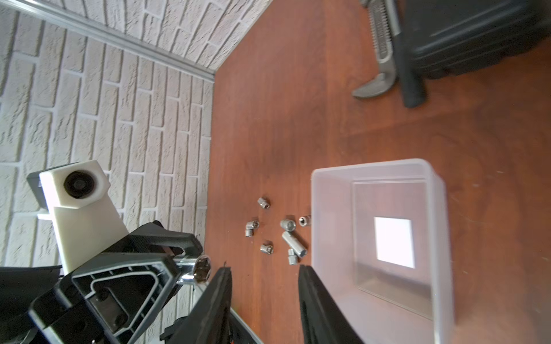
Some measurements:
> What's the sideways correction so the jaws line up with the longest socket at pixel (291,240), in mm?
In the left-right direction, the longest socket at pixel (291,240) is displaced from the claw by 40 millimetres to the right.
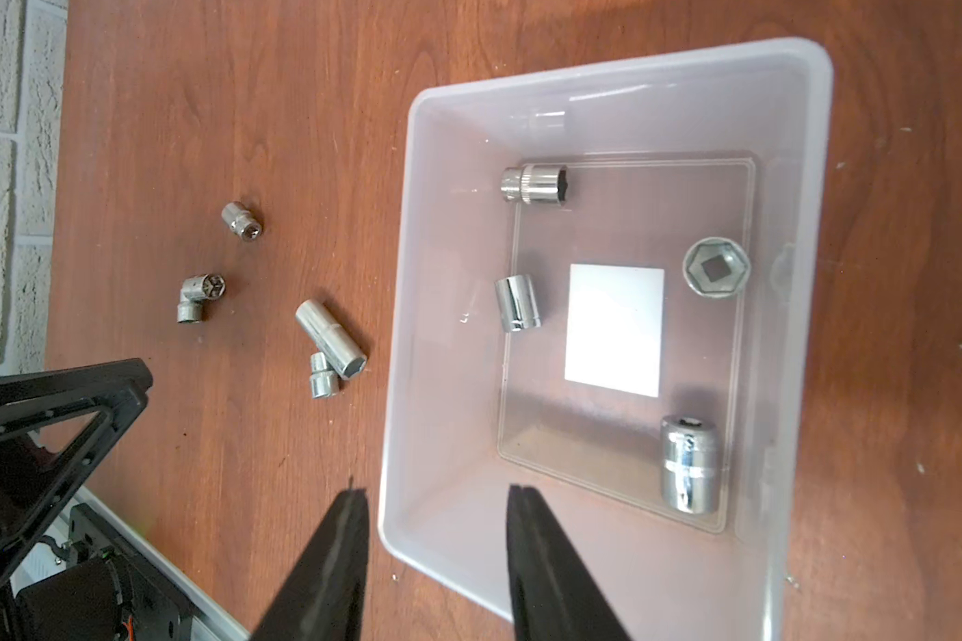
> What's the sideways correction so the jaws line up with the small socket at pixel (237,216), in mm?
In the left-right direction, the small socket at pixel (237,216) is displaced from the claw by 139 millimetres to the left.
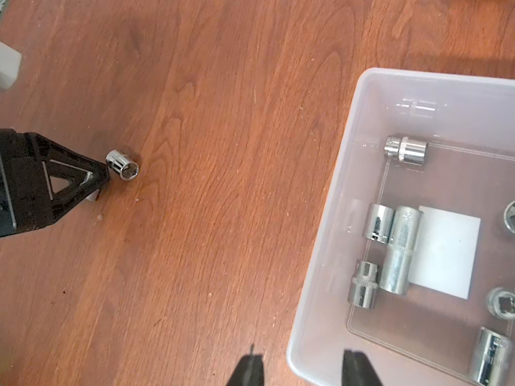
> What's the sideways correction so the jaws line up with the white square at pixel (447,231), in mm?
In the left-right direction, the white square at pixel (447,231) is displaced from the claw by 86 millimetres to the right.
